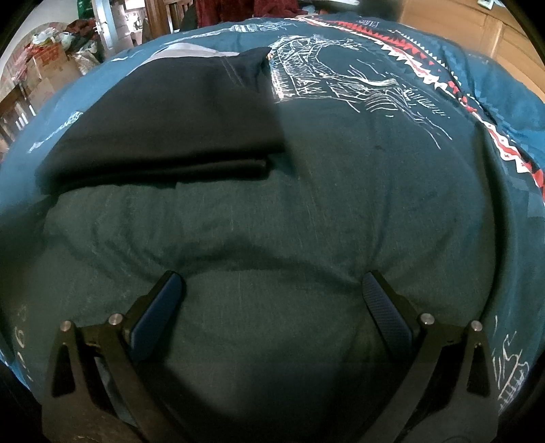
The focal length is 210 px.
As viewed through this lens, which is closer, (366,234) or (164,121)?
(366,234)

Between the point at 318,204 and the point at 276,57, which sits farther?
the point at 276,57

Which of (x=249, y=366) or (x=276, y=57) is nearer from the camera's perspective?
(x=249, y=366)

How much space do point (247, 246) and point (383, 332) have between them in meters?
0.081

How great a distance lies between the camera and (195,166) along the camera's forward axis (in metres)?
0.139

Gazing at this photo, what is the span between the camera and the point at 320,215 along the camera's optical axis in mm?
117

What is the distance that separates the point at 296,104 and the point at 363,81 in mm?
110

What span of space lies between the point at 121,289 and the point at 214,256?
0.202ft

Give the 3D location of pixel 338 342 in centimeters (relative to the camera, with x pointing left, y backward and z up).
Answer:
(-3.3, -8.4, -5.8)

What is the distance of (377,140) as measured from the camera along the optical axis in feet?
0.468

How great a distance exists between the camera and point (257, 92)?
173mm

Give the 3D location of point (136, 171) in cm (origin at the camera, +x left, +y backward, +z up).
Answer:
(10.4, -14.0, 3.8)

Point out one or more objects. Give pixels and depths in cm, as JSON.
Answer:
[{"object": "black garment", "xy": [163, 123], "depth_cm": 15.0}, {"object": "bedspread", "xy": [340, 190], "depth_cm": 12.5}]

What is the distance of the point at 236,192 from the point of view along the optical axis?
12.9 centimetres

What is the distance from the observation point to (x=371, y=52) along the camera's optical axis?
26.9cm

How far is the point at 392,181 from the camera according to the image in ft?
0.402

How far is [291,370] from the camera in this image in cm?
7.8

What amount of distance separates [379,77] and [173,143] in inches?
10.49
